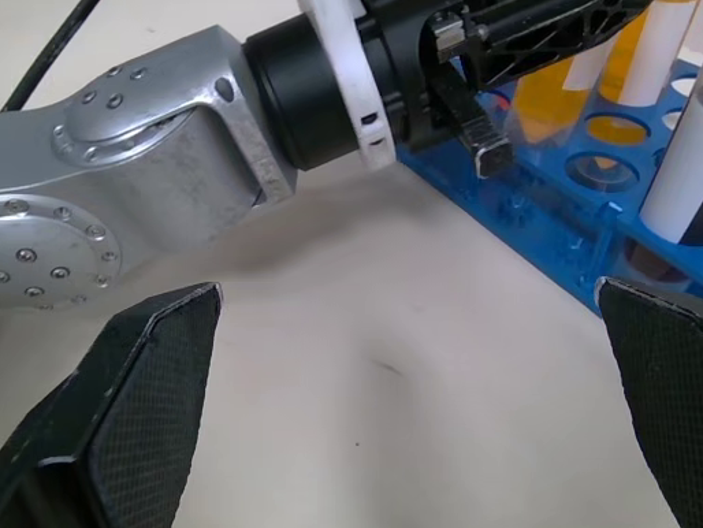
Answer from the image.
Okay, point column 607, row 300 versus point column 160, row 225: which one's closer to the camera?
Point column 607, row 300.
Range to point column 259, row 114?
15.4 cm.
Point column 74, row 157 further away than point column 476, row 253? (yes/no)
No.
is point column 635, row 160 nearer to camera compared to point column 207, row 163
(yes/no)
No.
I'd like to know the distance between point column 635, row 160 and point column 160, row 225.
17.8 cm.
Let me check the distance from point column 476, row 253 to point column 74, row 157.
16.2 cm.
